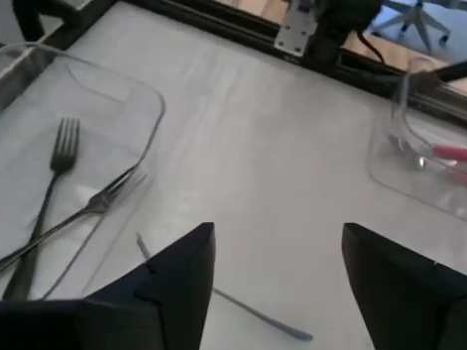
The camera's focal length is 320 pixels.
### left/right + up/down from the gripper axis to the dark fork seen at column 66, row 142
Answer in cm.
24.2 cm to the left, then 3.5 cm down

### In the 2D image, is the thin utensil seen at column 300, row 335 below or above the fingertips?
below

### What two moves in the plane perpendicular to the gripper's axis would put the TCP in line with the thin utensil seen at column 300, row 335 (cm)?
4.1 cm to the right, then 20.1 cm down

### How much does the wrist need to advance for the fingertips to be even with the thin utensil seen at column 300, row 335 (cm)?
approximately 15.4 cm

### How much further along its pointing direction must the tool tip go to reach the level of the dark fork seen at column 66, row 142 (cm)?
approximately 29.9 cm

